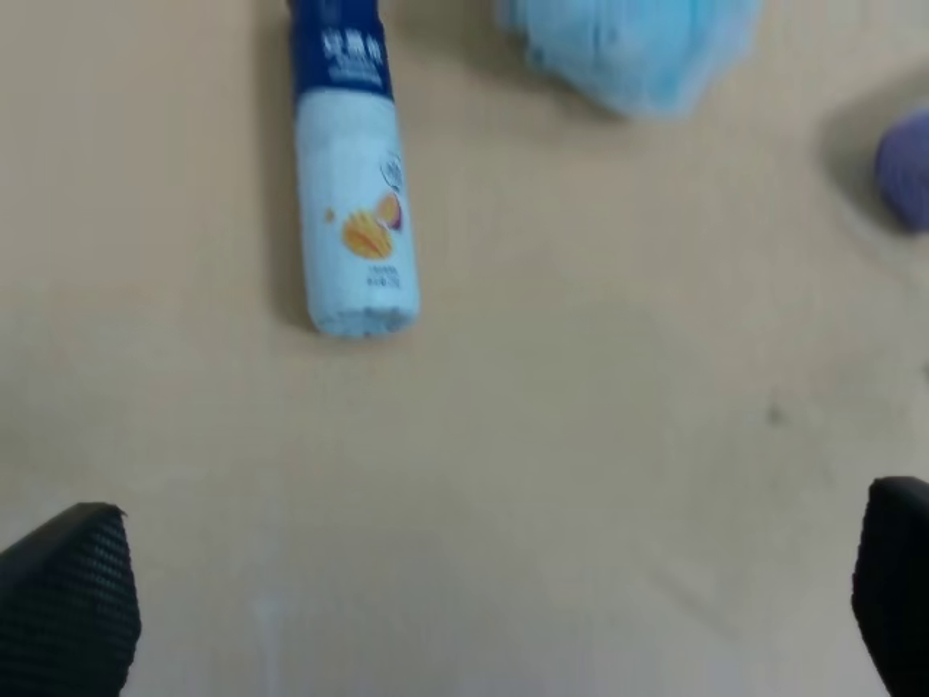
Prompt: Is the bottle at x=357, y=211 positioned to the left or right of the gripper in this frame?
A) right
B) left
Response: B)

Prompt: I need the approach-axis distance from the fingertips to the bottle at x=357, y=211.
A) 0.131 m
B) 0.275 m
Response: B)

